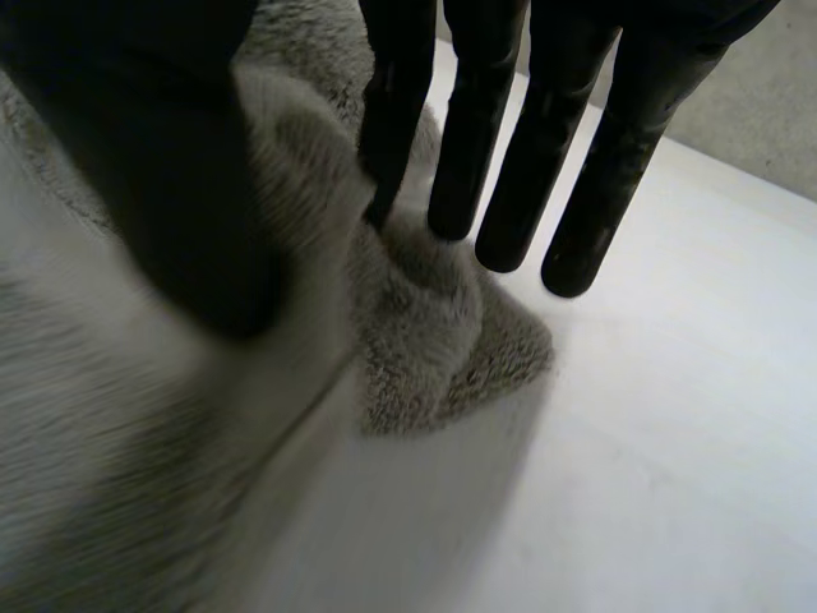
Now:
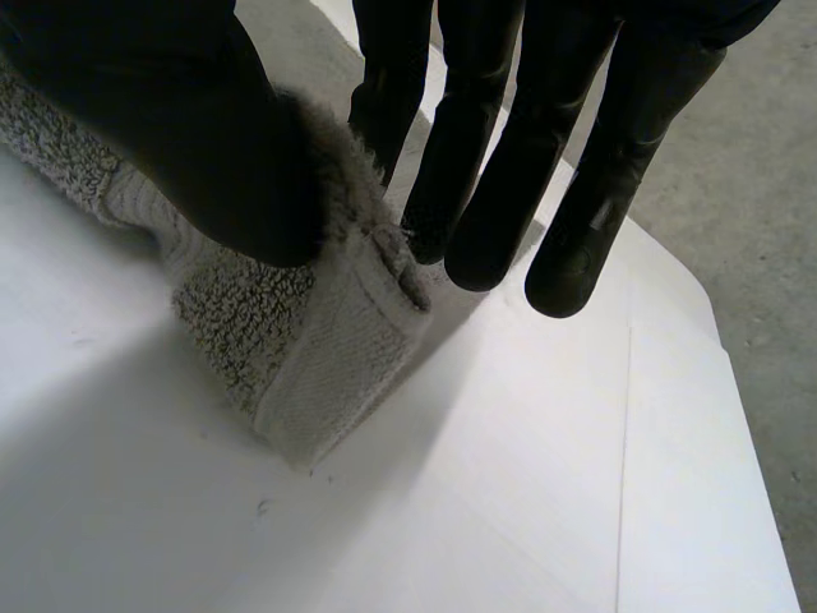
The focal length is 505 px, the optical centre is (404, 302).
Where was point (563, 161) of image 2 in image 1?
[771, 185]
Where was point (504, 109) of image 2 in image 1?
[687, 147]
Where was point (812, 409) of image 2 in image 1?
out of view
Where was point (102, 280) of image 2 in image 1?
[640, 532]
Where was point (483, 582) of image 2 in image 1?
out of view
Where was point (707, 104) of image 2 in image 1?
out of view
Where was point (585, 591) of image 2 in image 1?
out of view
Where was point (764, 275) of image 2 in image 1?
out of view
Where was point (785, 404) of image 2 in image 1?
out of view
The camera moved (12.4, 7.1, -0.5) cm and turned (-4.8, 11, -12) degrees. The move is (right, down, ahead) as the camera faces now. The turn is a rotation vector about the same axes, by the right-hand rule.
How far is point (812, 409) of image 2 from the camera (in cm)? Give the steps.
Match in image 1: out of view, so can't triangulate
Estimated depth ~ 65.4 cm
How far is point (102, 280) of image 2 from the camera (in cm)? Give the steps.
Match in image 1: (640, 532)
Lens distortion: small
Without the rotation = (640, 532) rotated by (4.8, -11, 12) degrees = (482, 501)
Parallax in x = 482 - 102 = 380 px
Pixels from centre = 482 - 404 = 78 px
Depth = (focal length * move right - pixels from centre * move ahead) / parallax = (505 * 12.4 - 78 * (-0.5)) / 380 = (6262 - (-39)) / 380 = 6301 / 380 = 16.6 cm
